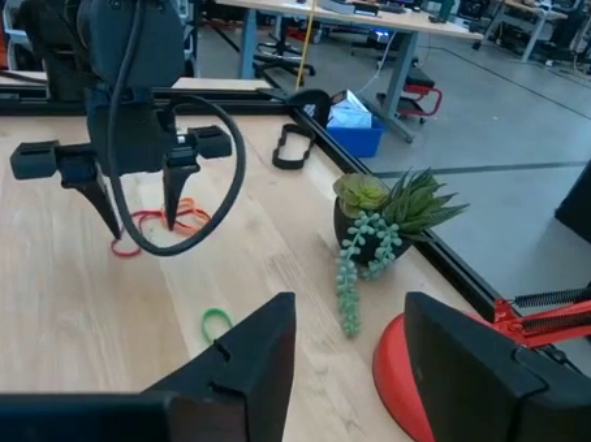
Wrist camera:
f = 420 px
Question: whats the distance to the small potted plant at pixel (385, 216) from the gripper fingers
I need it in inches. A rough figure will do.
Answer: 13 in.

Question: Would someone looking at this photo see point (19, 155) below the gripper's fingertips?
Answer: No.

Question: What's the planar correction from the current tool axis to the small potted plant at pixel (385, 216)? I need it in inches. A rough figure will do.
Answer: Right 3 in, down 3 in.

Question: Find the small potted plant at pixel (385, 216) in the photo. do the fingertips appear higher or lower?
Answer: Lower.

